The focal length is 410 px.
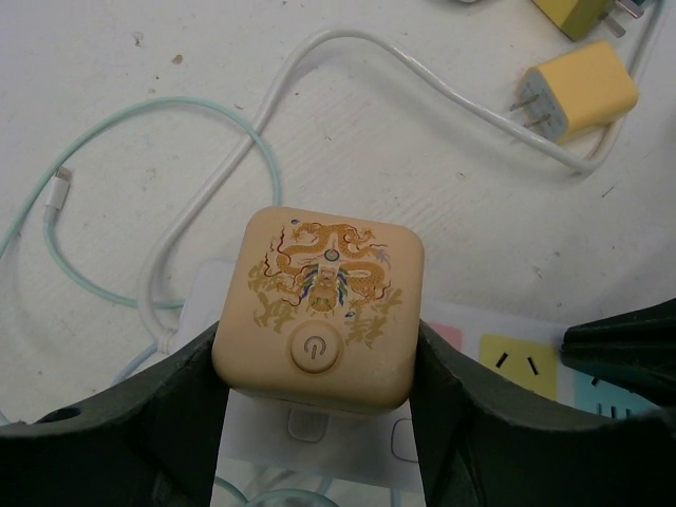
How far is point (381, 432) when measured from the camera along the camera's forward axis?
16.3 cm

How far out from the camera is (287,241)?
117mm

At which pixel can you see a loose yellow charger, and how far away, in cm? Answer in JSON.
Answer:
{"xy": [580, 90], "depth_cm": 20.7}

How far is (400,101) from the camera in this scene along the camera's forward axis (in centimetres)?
23.1

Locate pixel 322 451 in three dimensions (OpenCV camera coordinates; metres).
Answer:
(-0.009, 0.076, 0.160)

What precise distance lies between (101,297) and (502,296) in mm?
203

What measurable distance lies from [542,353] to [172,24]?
0.260 m

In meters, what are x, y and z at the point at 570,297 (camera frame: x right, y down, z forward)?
(0.119, 0.021, 0.215)

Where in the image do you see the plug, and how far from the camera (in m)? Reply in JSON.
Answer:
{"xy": [322, 306], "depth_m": 0.111}

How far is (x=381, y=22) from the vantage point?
0.788ft

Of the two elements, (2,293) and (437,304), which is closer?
(437,304)

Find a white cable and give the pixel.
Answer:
[423, 74]

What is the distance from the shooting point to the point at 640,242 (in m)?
0.222

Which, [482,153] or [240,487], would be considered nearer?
[240,487]

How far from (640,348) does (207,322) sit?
16.6 cm

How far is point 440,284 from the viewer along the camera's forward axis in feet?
0.699

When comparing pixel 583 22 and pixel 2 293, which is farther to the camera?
pixel 583 22

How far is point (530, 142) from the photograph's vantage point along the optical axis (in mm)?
211

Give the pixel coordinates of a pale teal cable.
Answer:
(50, 233)

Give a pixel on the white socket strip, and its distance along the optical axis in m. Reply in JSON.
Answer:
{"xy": [264, 433], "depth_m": 0.160}

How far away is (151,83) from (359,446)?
215mm

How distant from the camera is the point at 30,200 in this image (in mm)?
211
